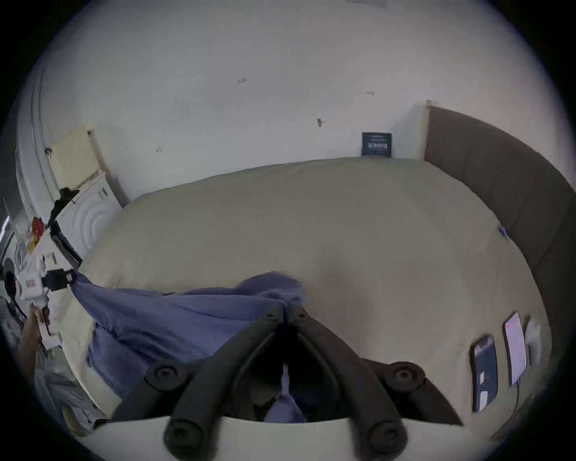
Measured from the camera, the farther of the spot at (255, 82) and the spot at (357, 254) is the spot at (255, 82).
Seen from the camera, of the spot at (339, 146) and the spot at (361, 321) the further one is the spot at (339, 146).
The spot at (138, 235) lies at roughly 55.3 centimeters from the camera.
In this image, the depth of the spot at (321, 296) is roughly 28.5 centimeters.
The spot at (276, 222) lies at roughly 46.2 centimeters from the camera.
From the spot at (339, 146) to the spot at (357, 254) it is 69.5 centimeters.
